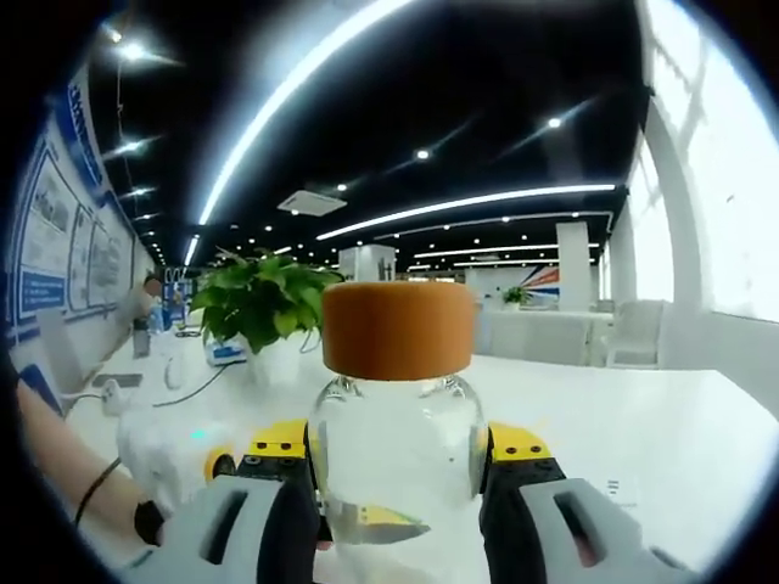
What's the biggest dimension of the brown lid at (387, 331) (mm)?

50

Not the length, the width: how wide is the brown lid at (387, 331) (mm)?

29

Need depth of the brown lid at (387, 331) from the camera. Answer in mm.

73

